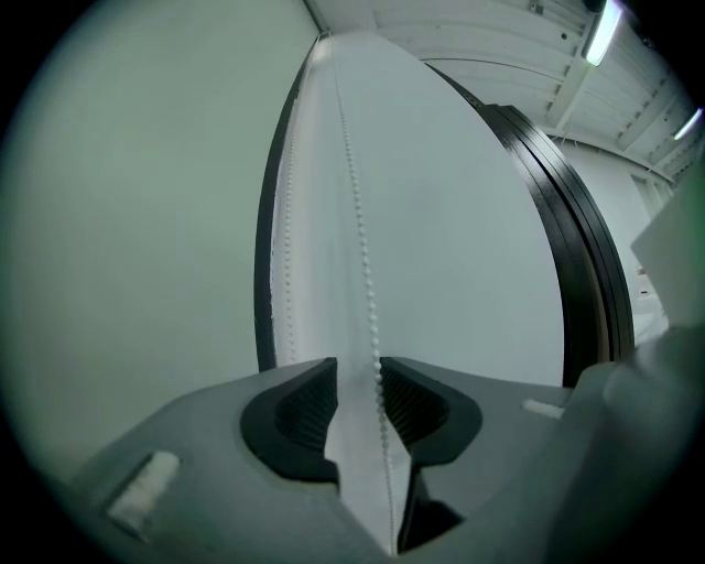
### Need depth of the point at (438, 176) from the camera. [cm]
Roughly 12.6 centimetres.

### Need depth of the point at (401, 236) from the camera. [cm]
Roughly 13.3 centimetres.

### Need depth of the point at (373, 220) from the camera. [cm]
Roughly 13.9 centimetres.

### Need depth of the point at (399, 202) from the camera. [cm]
Roughly 13.6 centimetres.

### Need depth of the point at (459, 188) from the camera. [cm]
Roughly 12.4 centimetres.

